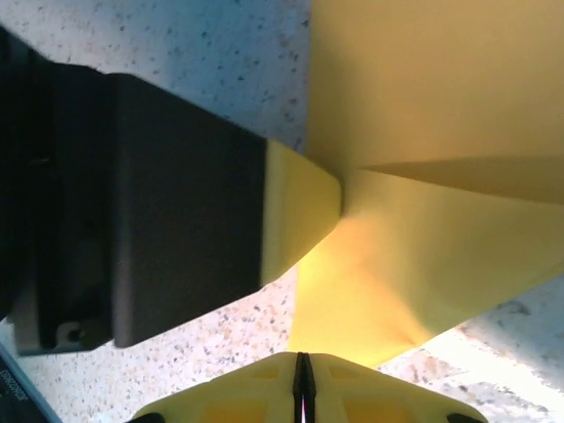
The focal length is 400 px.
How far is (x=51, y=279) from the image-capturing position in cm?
9.0

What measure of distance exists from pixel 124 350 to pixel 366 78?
0.196m

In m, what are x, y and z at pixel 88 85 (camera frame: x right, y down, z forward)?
(-0.040, -0.026, 0.084)

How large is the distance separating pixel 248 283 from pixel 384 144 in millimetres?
56

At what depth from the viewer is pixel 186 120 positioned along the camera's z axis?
84 mm

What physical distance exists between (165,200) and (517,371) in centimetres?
9.7

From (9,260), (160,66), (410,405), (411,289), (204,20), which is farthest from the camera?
(160,66)

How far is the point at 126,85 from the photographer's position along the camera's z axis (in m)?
0.078

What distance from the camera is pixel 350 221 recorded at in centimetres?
12.6

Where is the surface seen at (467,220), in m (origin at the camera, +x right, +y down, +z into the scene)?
(0.049, 0.002, 0.103)

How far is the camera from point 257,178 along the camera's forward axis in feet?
0.303

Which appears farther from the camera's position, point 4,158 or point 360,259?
point 360,259

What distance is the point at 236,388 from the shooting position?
71 mm

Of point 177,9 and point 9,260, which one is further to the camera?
point 177,9

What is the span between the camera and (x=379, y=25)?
112mm

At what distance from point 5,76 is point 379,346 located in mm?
115

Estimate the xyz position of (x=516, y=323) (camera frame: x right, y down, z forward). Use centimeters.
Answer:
(6.0, 2.8, 9.8)

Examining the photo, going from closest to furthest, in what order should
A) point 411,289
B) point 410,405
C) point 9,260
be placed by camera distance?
point 410,405, point 9,260, point 411,289

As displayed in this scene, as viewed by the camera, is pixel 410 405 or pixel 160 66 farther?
pixel 160 66

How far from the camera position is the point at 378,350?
0.408 feet

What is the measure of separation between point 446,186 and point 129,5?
0.161 meters

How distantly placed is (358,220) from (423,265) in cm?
2.4

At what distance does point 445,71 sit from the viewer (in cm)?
10.3
